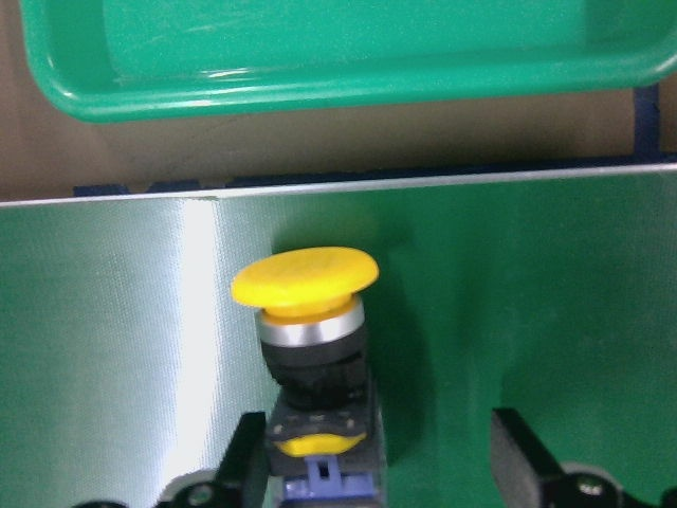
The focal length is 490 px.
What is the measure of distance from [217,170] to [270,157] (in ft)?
0.08

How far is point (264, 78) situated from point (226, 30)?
36 mm

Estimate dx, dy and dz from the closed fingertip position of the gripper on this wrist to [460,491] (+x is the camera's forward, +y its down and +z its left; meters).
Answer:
(0.001, 0.020, -0.028)

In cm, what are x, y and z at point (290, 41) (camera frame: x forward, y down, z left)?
(20.2, -8.7, 2.1)

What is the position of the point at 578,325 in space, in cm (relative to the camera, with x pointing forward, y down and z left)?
(14.9, 2.2, -7.2)

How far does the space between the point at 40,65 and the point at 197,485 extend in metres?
0.17

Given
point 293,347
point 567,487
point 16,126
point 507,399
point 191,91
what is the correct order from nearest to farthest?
point 567,487 → point 293,347 → point 507,399 → point 191,91 → point 16,126

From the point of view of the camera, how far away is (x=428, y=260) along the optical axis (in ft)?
0.49

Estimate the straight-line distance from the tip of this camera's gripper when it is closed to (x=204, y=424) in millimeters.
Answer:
58

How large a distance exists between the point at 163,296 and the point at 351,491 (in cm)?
8.3

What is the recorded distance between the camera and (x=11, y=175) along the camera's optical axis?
0.741ft

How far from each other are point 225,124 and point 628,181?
6.10 inches

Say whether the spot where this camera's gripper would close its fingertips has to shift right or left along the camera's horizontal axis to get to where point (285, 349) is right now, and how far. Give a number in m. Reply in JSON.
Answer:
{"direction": "left", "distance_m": 0.027}

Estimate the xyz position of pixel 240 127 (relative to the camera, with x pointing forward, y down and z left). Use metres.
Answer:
(0.213, -0.055, 0.043)

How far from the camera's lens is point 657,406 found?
15.1cm

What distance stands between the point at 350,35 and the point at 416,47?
27 mm

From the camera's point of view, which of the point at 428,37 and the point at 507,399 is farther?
the point at 428,37

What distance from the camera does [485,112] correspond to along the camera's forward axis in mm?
204

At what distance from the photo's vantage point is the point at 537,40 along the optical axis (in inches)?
7.54

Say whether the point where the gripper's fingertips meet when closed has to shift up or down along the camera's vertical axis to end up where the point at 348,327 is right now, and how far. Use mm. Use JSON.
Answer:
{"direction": "up", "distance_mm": 38}

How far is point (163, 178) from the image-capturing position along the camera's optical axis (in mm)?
220

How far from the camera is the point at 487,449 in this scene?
158mm

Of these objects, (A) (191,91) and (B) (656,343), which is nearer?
(B) (656,343)

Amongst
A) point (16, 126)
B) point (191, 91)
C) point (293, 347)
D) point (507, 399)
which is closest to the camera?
point (293, 347)

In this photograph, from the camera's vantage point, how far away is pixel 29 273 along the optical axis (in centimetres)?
16.2

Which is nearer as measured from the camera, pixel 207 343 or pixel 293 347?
pixel 293 347

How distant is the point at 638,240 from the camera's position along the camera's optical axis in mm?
143
